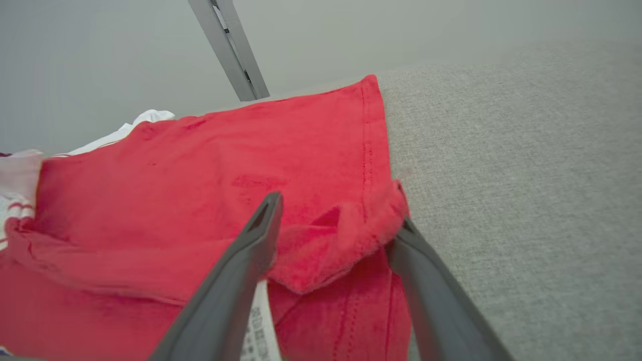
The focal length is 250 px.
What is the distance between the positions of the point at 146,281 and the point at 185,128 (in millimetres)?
180

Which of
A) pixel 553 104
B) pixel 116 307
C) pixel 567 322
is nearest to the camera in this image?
pixel 567 322

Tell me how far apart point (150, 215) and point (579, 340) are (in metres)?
0.244

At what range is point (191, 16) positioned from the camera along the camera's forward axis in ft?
1.597

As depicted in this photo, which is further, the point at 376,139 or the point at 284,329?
the point at 376,139

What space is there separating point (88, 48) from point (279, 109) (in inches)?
22.95

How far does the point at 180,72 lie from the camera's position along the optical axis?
56.3 cm

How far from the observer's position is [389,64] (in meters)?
0.558

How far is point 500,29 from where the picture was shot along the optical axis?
50.9 cm

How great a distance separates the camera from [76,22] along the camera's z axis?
1.575 feet

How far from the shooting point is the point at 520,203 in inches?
5.00

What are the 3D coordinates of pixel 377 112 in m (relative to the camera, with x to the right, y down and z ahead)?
(0.048, -0.056, 0.205)

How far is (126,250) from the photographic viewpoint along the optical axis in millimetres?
153

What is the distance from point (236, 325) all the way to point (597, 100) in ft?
0.874

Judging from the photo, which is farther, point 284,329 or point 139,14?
point 139,14

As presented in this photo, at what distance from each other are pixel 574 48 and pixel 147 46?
2.336ft

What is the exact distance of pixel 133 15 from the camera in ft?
1.573

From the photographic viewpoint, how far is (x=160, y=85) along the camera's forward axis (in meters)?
0.583

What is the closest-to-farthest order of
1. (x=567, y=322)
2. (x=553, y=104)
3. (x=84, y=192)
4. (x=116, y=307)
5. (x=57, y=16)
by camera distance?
(x=567, y=322) < (x=116, y=307) < (x=553, y=104) < (x=84, y=192) < (x=57, y=16)

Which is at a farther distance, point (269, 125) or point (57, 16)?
point (57, 16)

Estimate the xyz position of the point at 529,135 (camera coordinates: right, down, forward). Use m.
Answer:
(0.138, -0.029, 0.159)

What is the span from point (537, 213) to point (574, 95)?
130 millimetres

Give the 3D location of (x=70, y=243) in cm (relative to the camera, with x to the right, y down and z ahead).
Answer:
(-18.6, 4.8, 17.6)
